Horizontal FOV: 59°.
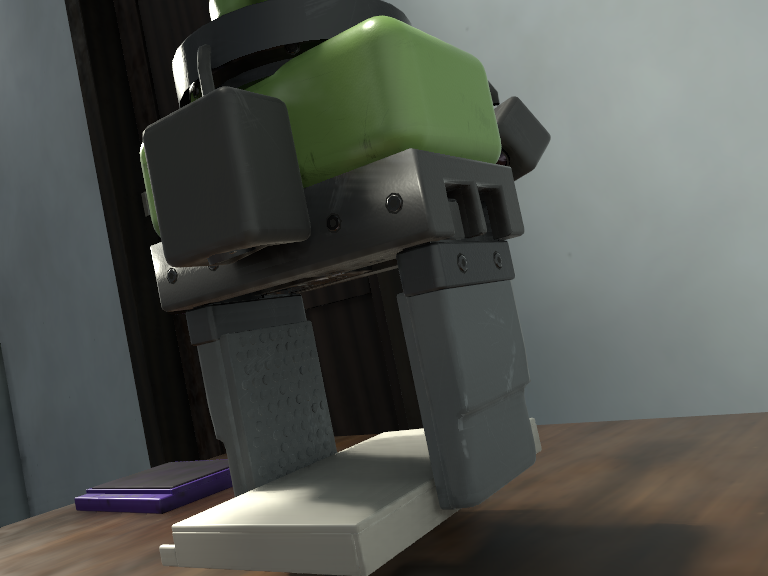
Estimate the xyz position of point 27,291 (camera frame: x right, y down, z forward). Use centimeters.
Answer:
(-108.6, 1.1, 208.4)

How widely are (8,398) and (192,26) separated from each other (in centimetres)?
145.6

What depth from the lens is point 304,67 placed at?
0.164 meters

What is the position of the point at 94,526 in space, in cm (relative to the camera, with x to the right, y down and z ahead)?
(-14.1, 11.6, 33.4)

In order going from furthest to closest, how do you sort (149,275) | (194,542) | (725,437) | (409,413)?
(149,275) → (409,413) → (725,437) → (194,542)

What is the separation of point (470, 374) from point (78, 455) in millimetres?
2052

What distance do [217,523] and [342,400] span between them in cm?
117.1

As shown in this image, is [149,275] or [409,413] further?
[149,275]

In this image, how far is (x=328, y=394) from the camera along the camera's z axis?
4.414 ft

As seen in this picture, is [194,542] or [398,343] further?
[398,343]

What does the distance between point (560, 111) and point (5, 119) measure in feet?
6.055

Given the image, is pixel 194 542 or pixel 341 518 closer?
pixel 341 518

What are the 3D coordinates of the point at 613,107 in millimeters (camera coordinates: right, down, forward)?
(274, -215, 816)

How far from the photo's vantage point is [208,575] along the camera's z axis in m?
0.221

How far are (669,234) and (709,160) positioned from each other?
0.298 ft

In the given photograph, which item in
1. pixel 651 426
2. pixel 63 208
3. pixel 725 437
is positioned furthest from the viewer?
pixel 63 208

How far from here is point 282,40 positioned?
164 mm

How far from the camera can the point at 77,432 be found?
1938 millimetres

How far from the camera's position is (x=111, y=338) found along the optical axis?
1.743 meters

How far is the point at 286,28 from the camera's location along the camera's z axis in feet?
0.540

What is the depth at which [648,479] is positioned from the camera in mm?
226

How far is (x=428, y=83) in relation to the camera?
0.159m

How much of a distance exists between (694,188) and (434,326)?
703 millimetres
